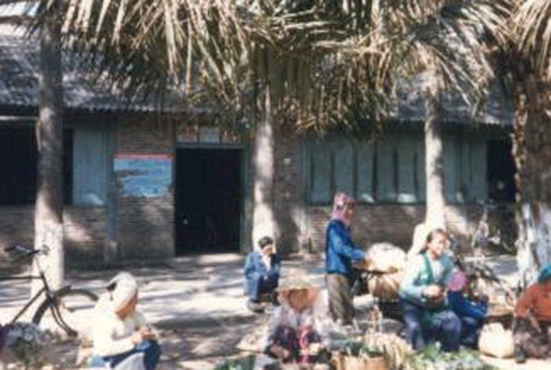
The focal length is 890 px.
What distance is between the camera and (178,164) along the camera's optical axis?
20.0 metres

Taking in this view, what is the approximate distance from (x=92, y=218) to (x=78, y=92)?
2124 mm

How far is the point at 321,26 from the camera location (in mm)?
5929

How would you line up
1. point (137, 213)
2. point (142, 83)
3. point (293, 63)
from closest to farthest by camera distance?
point (293, 63), point (142, 83), point (137, 213)

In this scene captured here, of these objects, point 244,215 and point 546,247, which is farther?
point 244,215

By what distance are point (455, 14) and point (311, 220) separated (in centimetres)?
902

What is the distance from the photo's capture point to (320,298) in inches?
270

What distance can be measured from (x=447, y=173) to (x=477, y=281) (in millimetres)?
8555

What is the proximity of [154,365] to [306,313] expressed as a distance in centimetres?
118

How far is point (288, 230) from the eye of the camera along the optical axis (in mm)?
16357

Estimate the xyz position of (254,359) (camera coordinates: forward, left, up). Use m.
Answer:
(6.75, 0.15, -1.30)

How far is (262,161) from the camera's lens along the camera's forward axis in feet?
43.0

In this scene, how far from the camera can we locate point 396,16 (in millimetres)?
7308

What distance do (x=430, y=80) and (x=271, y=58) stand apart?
562 centimetres

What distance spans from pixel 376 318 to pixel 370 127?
2.15 meters

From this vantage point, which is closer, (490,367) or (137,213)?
(490,367)

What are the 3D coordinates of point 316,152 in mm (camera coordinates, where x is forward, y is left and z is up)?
(16742, -784, 607)

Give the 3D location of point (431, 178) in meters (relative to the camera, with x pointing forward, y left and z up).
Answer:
(14.04, -2.49, 0.11)

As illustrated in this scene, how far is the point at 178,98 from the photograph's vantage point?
7.21 metres

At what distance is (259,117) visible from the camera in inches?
280

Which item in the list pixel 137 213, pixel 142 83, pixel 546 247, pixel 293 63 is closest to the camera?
pixel 293 63

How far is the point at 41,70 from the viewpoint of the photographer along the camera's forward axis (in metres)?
10.8

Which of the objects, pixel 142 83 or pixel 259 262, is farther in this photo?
pixel 259 262
